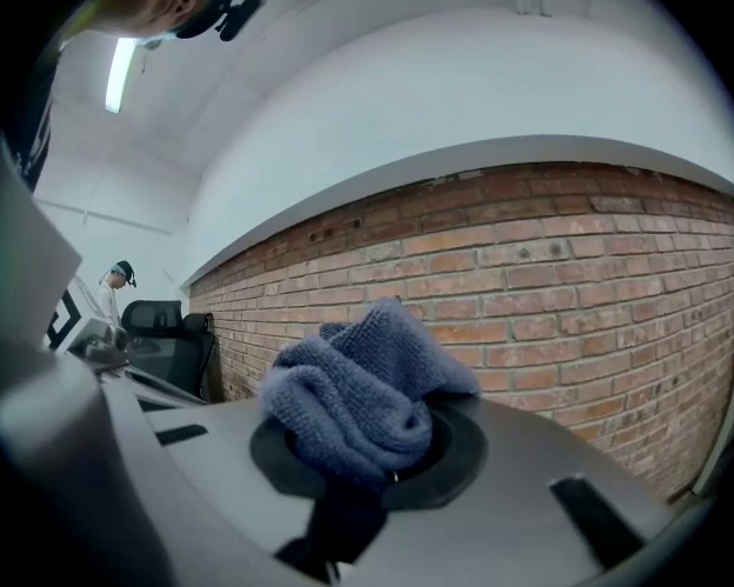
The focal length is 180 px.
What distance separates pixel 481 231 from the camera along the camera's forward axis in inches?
14.99

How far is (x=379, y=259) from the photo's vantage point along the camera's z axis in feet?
1.67

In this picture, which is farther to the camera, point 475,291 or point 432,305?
point 432,305

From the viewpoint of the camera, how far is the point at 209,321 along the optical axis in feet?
3.83

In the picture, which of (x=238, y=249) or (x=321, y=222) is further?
(x=238, y=249)

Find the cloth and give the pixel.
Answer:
(364, 388)

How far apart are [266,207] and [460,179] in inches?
26.55

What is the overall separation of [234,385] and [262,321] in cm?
58.8

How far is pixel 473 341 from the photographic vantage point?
37.2 cm

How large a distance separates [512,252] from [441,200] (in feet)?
0.75

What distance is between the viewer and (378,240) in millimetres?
516

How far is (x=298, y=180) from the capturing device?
518mm

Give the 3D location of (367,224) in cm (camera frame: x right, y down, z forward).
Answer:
(0.1, -22.0, 54.0)

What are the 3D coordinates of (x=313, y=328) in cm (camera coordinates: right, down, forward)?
(-18.8, 12.4, 60.7)

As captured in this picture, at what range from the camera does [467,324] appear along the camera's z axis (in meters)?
0.38

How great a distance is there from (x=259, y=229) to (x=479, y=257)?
30.84 inches

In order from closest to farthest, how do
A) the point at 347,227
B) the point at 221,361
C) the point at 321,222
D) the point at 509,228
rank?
the point at 509,228 < the point at 347,227 < the point at 321,222 < the point at 221,361

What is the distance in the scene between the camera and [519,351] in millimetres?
318
